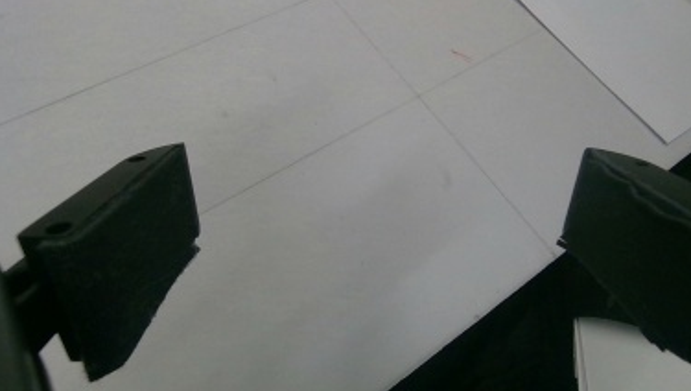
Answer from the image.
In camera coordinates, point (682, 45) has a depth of 0.245 m.
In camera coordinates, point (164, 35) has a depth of 0.222 m.
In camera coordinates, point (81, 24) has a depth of 0.221 m.
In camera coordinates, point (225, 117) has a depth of 0.203 m.
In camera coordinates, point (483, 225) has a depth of 0.187 m.
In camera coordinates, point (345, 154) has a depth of 0.198 m.
